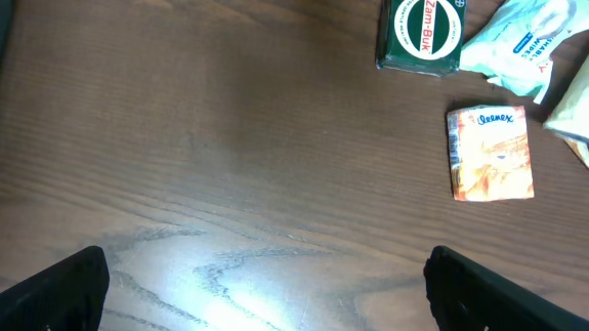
Measuring x from the photo's centre, increasing to the left, is the teal packet located at column 542, row 14's horizontal error positive or negative?
negative

Which half of the photo would you search to find the teal packet located at column 542, row 14, right or left?
right

